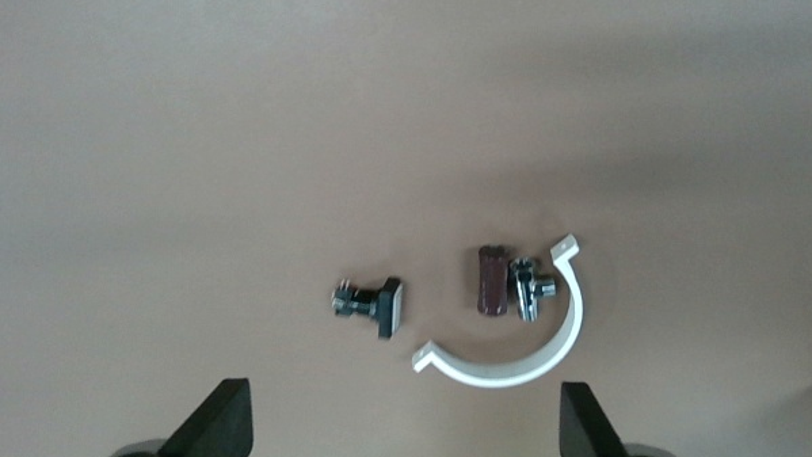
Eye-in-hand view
Determine the axial distance between the fingertips and the white curved clip. Answer in a sentence.
Depth-wise, along the approach, the white curved clip lies in front of the fingers by 0.350 m.
How far across, left or right, is the white curved clip from the jaws? Answer in a sentence.
The left/right gap between the gripper fingers and the white curved clip measures 0.064 m right.
